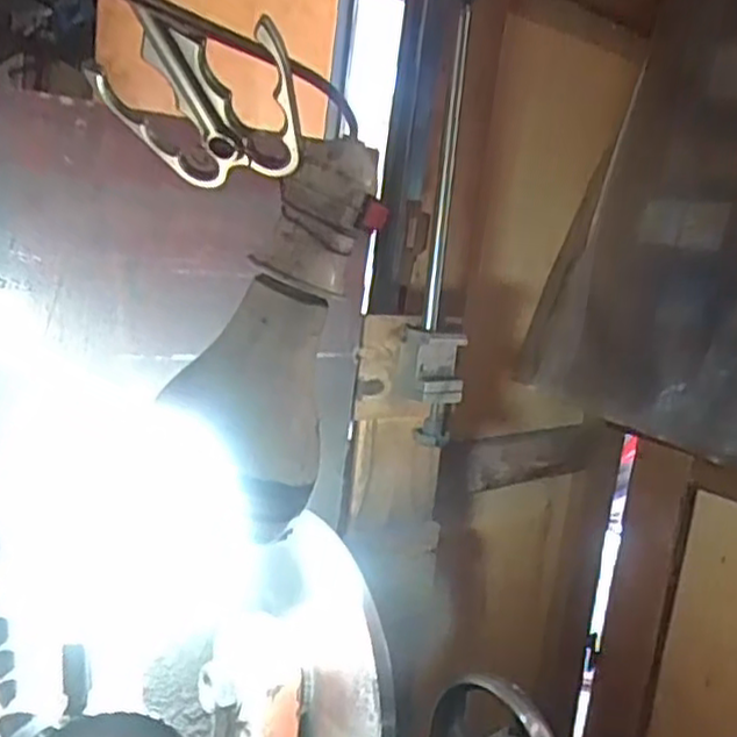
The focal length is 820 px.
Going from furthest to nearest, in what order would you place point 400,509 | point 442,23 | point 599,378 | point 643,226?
point 599,378
point 643,226
point 400,509
point 442,23

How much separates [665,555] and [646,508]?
88 mm

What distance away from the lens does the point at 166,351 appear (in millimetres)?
646

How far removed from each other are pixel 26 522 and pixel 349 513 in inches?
13.04

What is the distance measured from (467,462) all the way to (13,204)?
2.376 feet

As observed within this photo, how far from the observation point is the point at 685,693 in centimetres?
136.9

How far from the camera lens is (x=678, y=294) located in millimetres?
1236

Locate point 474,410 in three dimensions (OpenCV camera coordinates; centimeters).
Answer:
(15.1, 6.0, 115.7)

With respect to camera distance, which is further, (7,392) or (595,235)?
(595,235)

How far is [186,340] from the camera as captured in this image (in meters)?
0.656

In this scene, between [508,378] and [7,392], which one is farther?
[508,378]

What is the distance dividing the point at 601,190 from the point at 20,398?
2.889 ft

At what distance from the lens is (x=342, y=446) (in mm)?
775

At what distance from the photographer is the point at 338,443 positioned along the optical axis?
771mm

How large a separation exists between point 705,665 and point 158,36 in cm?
138.6

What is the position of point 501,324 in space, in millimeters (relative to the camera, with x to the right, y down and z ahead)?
(187, -61, 1149)

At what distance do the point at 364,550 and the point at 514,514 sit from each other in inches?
17.70

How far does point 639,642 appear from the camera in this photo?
1.399 metres

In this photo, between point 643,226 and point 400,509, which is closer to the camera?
point 400,509

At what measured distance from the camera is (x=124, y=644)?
24.34 inches

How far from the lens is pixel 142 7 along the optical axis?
276 mm

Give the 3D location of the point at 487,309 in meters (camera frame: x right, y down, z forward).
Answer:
(0.164, -0.080, 1.123)

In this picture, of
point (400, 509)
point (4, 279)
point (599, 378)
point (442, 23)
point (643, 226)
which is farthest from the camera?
point (599, 378)
